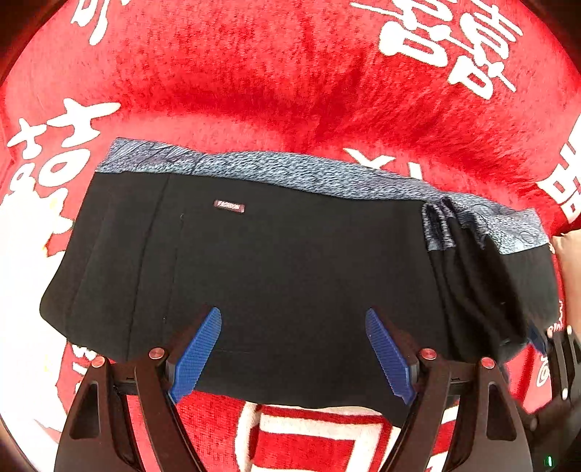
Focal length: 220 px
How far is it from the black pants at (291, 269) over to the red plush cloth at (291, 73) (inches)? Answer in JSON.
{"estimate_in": 7.2}
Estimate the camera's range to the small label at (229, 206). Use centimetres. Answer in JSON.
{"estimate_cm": 19.2}
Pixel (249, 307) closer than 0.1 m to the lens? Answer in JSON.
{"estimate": false}
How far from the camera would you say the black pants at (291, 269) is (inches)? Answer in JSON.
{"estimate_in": 7.1}
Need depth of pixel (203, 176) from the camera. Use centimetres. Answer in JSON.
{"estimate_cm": 19.7}
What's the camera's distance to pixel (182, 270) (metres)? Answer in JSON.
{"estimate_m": 0.164}
